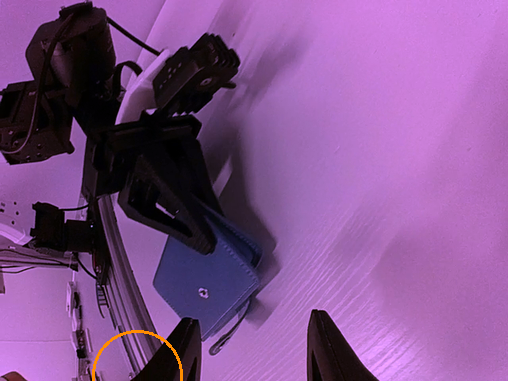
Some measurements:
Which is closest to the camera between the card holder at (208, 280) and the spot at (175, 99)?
The spot at (175, 99), by the look of it.

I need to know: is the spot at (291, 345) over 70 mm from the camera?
yes

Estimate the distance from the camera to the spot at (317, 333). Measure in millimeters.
The depth is 79 mm.

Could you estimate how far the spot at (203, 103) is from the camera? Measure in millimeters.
178 mm or so.

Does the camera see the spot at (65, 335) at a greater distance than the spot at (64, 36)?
yes

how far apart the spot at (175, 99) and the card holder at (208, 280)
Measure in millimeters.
Roughly 124 mm.

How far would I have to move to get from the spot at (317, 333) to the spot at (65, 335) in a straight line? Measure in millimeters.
I get 1910 mm.

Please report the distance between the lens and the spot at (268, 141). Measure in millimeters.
The depth is 192 mm.

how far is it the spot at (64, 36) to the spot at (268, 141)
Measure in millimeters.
Somewhere around 170 mm.

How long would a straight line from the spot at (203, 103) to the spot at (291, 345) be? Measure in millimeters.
Somewhere around 171 mm.

